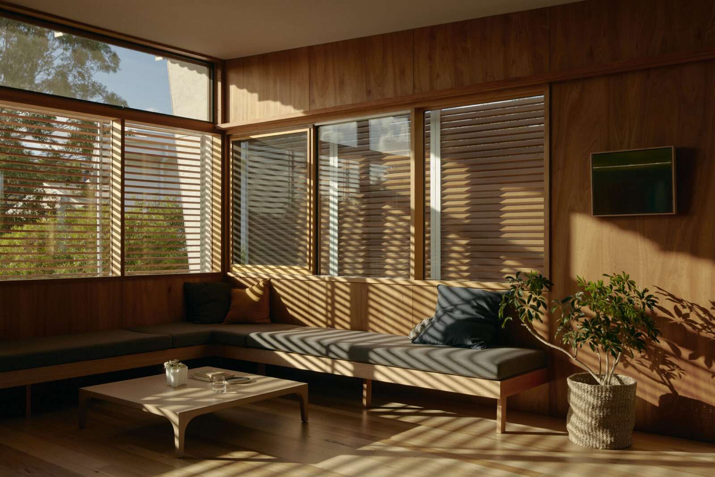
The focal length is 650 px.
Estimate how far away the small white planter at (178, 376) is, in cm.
413.7
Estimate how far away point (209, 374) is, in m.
4.398
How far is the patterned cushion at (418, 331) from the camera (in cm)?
490.2
